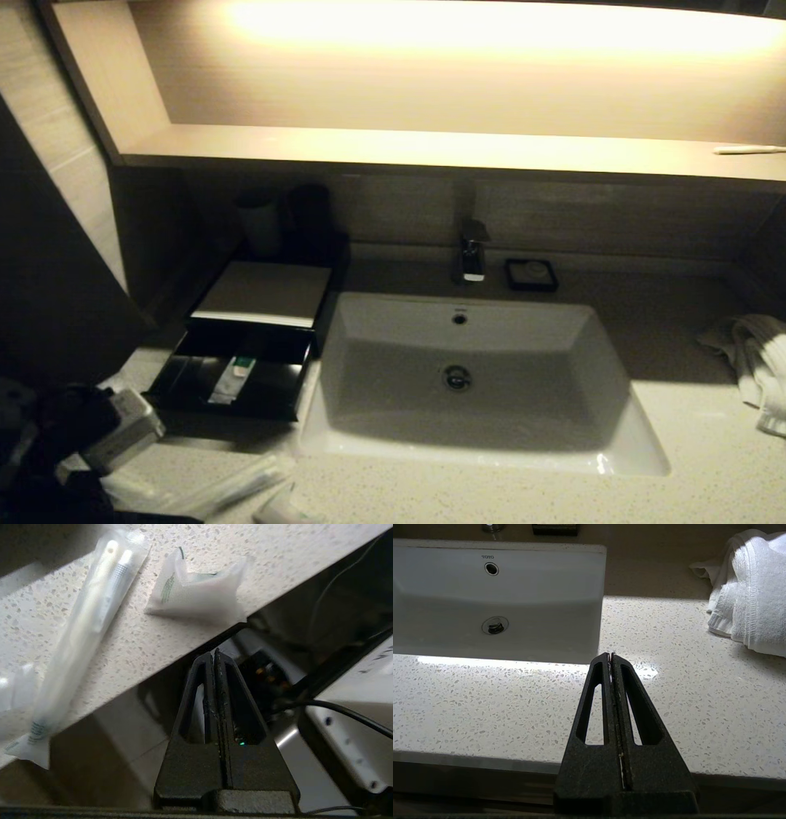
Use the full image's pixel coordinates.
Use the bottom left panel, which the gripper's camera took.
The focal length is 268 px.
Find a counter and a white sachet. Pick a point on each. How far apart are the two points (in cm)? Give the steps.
Counter: pixel (159, 634), depth ≈ 24.8 cm
White sachet: pixel (197, 597), depth ≈ 24.9 cm
Difference in the image plane ≈ 5.0 cm
Depth difference = 24.9 - 24.8 = 0.1 cm
Total distance = sqrt(difference in the image plane^2 + depth difference^2) = sqrt(5.0^2 + 0.1^2) = 5.0 cm
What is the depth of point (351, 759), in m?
0.31
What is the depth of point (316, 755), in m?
0.30
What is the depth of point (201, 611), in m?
0.25
